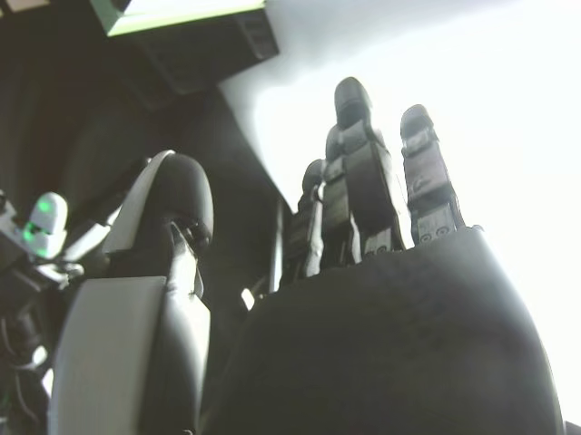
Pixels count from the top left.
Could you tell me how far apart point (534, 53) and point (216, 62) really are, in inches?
18.5
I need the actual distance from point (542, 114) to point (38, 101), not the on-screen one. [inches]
38.1
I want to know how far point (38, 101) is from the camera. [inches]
26.4
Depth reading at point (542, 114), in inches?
13.5
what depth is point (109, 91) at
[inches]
28.2
